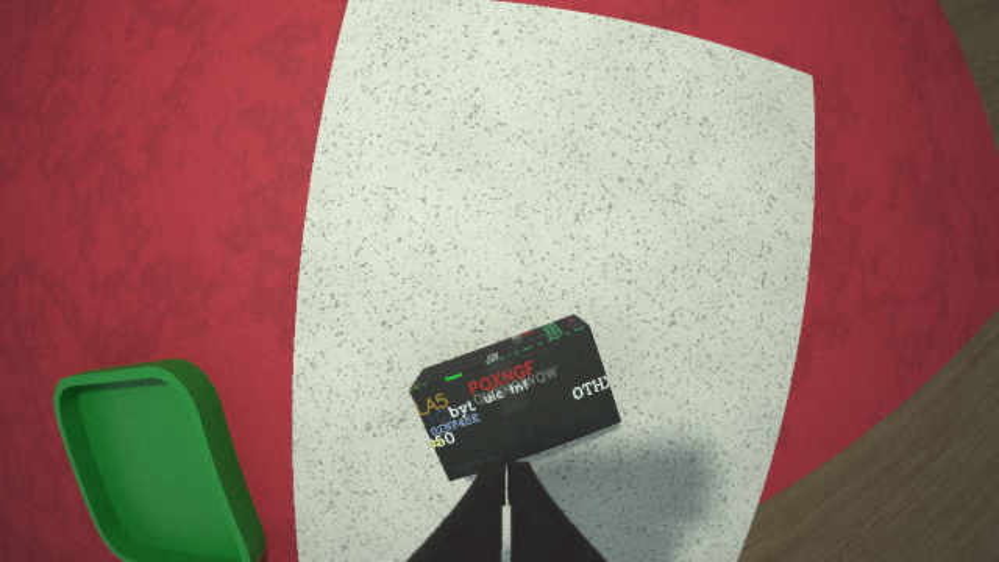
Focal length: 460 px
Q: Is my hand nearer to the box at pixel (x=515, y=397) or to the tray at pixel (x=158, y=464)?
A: the box
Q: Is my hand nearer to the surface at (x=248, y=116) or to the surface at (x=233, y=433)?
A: the surface at (x=233, y=433)
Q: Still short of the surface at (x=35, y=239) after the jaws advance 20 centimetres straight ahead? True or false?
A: false
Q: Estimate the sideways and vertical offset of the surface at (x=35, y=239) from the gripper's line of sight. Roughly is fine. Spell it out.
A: forty-two centimetres left, nine centimetres up
